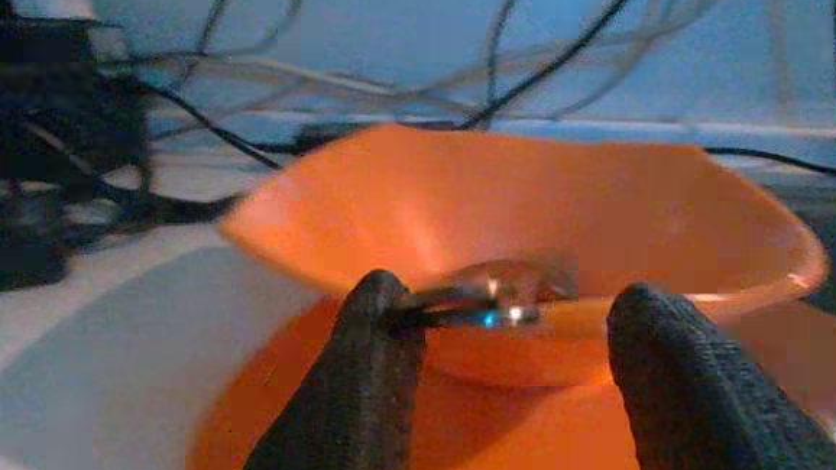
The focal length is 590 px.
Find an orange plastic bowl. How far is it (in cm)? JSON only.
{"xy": [420, 204], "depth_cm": 27.7}
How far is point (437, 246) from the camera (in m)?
0.273
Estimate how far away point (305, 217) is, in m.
0.222
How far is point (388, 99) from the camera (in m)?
0.498
